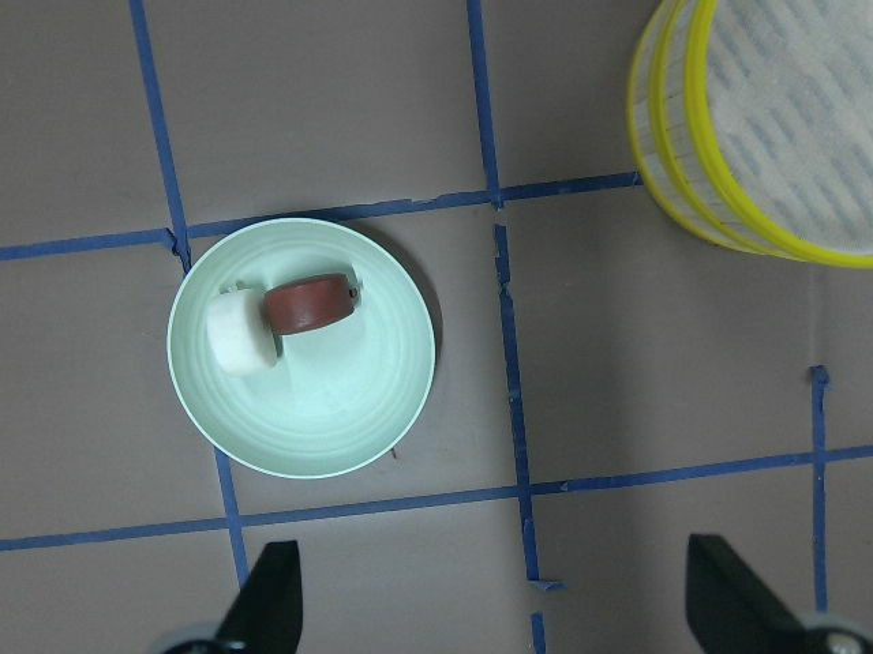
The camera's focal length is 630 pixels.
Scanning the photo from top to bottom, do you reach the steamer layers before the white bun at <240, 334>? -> Yes
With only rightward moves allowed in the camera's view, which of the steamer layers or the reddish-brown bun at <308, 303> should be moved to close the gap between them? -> The reddish-brown bun
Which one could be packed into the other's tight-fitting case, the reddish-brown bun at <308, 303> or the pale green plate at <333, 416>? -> The reddish-brown bun
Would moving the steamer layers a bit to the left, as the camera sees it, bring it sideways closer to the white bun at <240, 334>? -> Yes
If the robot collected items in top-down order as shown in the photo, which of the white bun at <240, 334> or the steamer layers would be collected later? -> The white bun
